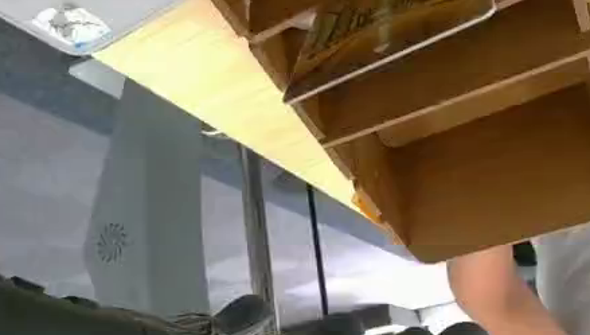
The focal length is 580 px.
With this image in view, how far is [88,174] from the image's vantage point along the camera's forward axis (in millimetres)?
2201

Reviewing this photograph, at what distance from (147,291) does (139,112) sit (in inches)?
17.38

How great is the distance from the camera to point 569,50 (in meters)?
0.18

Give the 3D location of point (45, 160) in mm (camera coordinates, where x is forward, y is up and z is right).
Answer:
(2063, 20, -869)

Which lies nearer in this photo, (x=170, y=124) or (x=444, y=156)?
(x=444, y=156)

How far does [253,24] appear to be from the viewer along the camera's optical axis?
198 mm

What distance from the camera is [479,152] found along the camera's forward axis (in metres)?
0.27

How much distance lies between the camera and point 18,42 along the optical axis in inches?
58.80

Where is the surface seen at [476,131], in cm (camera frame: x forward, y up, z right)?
(27.2, 1.7, 8.5)

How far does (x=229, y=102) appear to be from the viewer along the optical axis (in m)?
0.39

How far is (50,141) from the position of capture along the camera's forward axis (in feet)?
6.42

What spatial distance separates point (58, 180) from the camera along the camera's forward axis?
221.5cm

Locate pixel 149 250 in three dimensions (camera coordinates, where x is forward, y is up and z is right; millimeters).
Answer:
(1294, -187, -321)

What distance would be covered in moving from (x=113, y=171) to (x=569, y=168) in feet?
4.24

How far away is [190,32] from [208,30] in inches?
0.40

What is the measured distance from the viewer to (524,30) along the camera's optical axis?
0.20 metres

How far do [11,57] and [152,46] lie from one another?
1403 millimetres

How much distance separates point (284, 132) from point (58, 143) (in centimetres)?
172.7

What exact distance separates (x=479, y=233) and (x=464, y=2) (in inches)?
5.83
